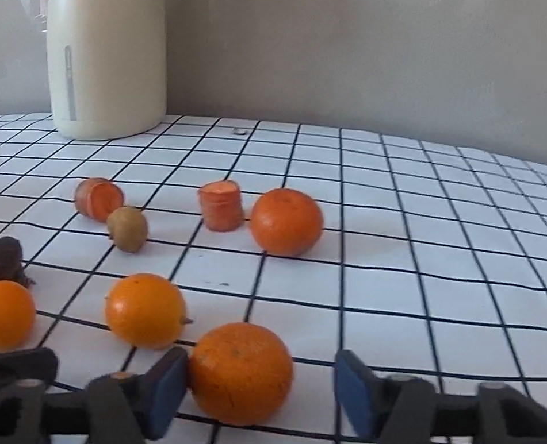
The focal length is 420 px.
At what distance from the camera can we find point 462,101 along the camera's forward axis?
0.478 m

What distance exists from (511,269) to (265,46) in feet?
1.213

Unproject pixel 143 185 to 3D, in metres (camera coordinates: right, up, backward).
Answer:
(-0.104, 0.030, -0.335)

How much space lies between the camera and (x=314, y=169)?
38.1 centimetres

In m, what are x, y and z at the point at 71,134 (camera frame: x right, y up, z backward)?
(-0.217, 0.098, -0.421)

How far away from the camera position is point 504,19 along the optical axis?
42.1cm

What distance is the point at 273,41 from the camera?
0.479 metres

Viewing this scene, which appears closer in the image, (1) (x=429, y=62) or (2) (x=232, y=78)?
(1) (x=429, y=62)

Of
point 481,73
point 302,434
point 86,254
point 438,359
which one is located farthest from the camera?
point 481,73

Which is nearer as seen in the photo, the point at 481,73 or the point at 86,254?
the point at 86,254

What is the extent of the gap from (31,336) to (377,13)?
46.6cm

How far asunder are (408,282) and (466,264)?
53 millimetres

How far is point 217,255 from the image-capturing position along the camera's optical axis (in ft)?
0.845

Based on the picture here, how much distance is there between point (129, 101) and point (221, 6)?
0.549 ft

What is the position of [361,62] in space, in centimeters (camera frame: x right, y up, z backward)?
(10.4, 19.0, -47.7)

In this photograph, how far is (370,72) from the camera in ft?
1.580

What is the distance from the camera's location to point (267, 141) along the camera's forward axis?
0.441 metres

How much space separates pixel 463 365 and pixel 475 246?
124 millimetres

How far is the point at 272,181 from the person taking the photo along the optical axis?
0.353 metres

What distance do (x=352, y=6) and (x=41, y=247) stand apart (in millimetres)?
410

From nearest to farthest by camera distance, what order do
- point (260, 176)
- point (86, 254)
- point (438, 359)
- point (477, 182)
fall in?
point (438, 359) → point (86, 254) → point (260, 176) → point (477, 182)

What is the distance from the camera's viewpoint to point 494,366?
18.6 cm

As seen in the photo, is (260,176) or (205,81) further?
(205,81)
